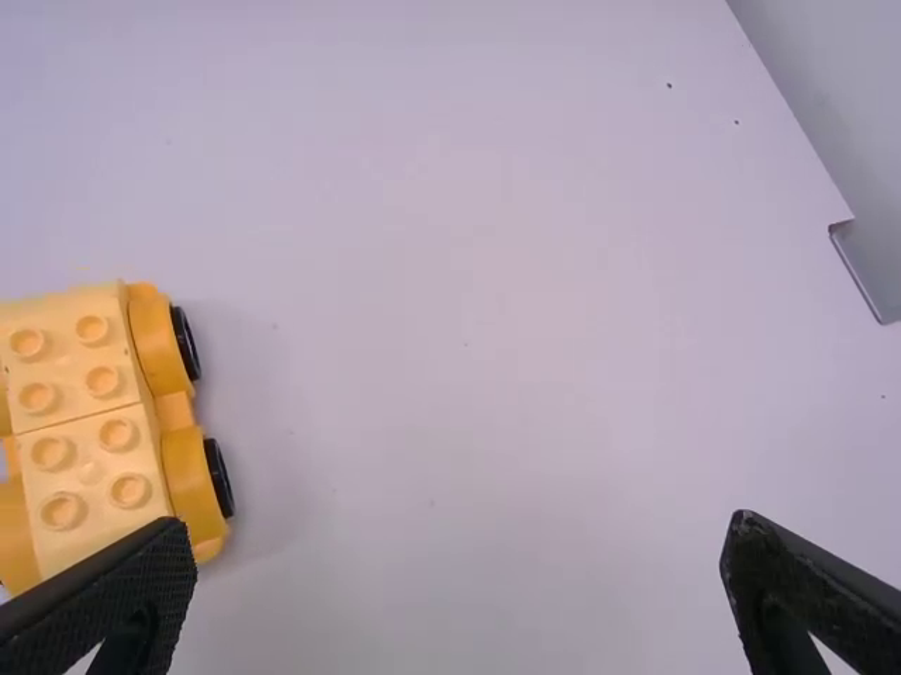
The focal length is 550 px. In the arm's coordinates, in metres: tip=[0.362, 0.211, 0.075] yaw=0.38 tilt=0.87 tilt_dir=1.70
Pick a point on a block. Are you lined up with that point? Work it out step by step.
Block: pixel (92, 470)
Going straight down, the gripper lands at: (368, 558)
Error right in the image ≈ -0.081 m
Error up in the image ≈ 0.021 m
Image right, in the arm's axes = (cos(yaw), sin(yaw)) = (cos(0.38), sin(0.38)) = (0.929, 0.371)
Image up, in the arm's axes = (-sin(yaw), cos(yaw)) = (-0.371, 0.929)
Move = error right × image right + error up × image up = -0.081 × (0.929, 0.371) + 0.021 × (-0.371, 0.929) = (-0.083, -0.011) m
New position = tip + move = (0.362, 0.211) + (-0.083, -0.011) = (0.279, 0.200) m
Length of the move = √((-0.083)² + (-0.011)²) = 0.084 m
Lined up (within 0.02 m)? 0.084 ≥ 0.02, so no
